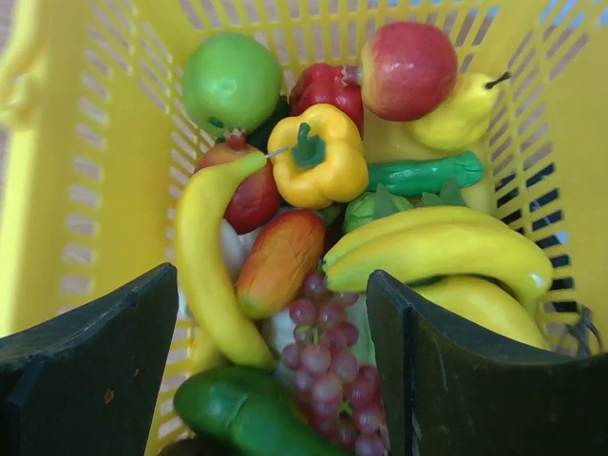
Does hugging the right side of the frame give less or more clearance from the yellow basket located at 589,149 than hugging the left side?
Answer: less
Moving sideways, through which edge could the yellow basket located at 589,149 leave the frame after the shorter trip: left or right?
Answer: right
